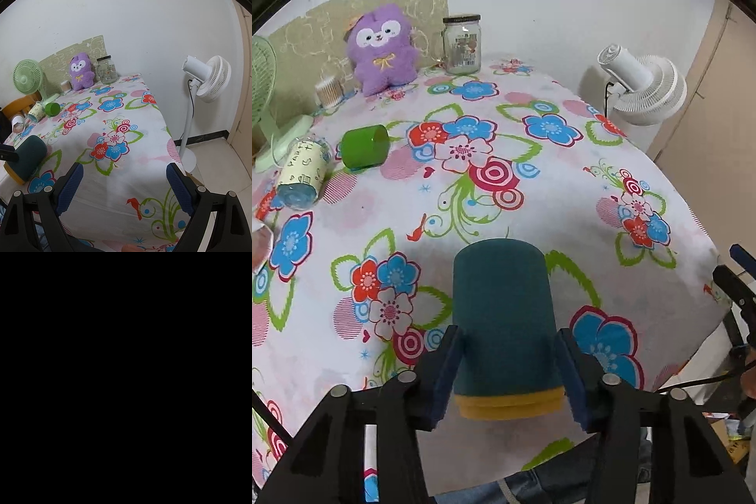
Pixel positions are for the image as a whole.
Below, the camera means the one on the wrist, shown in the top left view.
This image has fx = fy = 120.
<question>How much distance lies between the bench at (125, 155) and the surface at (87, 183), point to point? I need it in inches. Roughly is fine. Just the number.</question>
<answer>3</answer>
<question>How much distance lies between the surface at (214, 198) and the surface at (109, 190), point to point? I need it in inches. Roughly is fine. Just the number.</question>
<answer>5</answer>
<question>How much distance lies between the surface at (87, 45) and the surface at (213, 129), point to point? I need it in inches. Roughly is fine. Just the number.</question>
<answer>49</answer>
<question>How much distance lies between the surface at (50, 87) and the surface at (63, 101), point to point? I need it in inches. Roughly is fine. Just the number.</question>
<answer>13</answer>
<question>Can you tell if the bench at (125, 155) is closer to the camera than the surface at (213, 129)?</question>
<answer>yes</answer>
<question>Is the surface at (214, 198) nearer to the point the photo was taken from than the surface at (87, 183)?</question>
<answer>yes</answer>
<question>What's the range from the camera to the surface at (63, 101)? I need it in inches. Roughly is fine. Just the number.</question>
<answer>21</answer>
